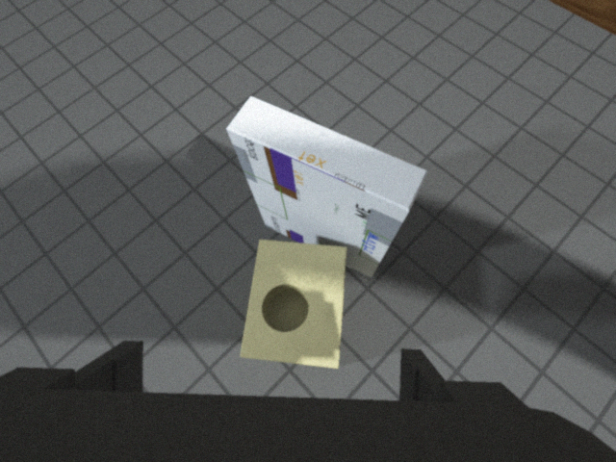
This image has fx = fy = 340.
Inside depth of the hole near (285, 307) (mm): 17mm
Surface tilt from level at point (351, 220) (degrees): 90°
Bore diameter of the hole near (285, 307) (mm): 24mm
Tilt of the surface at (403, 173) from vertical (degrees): 90°
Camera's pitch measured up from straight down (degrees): 21°
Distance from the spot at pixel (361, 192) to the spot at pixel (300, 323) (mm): 90mm
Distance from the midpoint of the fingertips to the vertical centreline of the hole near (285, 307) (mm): 30mm
